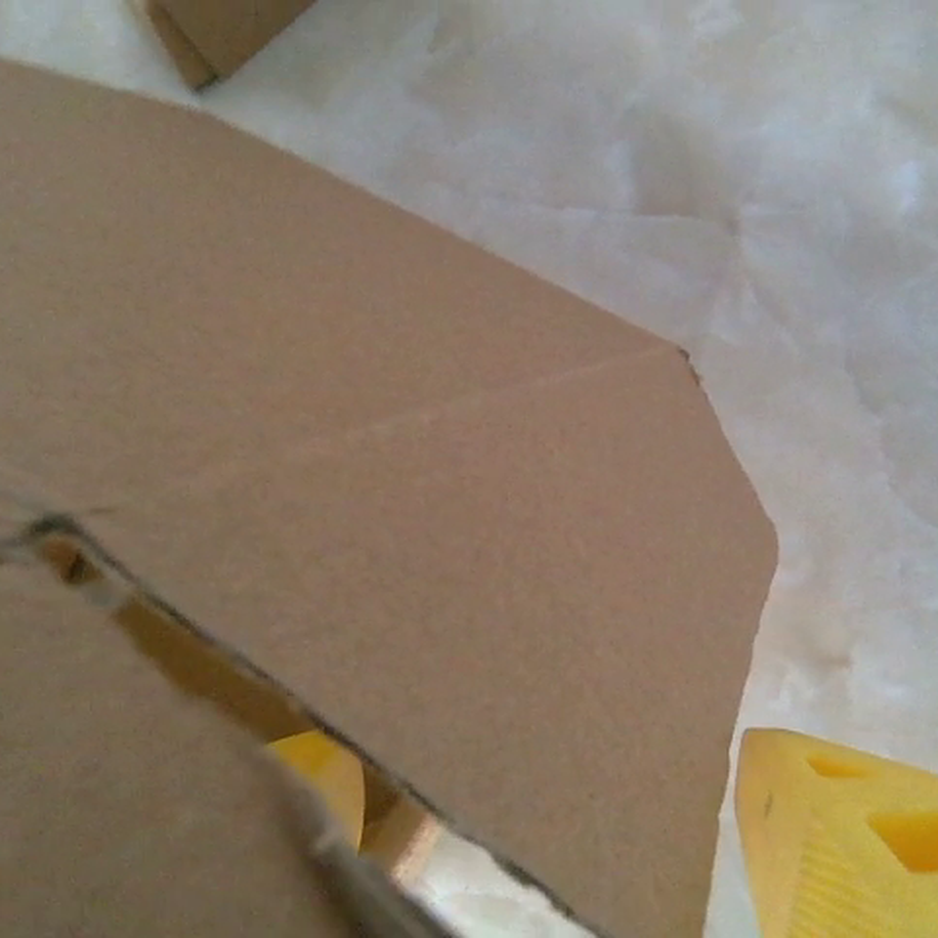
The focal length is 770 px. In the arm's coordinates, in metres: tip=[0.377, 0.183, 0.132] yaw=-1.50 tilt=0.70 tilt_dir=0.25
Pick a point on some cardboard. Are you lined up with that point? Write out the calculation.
Cardboard: pixel (448, 497)
Going straight down, the gripper lands at: (550, 767)
Offset right in the image ≈ -0.015 m
Offset up in the image ≈ 0.035 m
Image right, in the arm's axes = (cos(yaw), sin(yaw)) = (cos(-1.50), sin(-1.50)) = (0.071, -0.997)
Image up, in the arm's axes = (-sin(yaw), cos(yaw)) = (0.997, 0.071)
Move = offset right × image right + offset up × image up = -0.015 × (0.071, -0.997) + 0.035 × (0.997, 0.071) = (0.034, 0.017) m
Target = tip + move = (0.377, 0.183) + (0.034, 0.017) = (0.411, 0.200) m
Distance to move = √(0.034² + 0.017²) = 0.038 m
Lined up (within 0.02 m)? 0.038 ≥ 0.02, so no
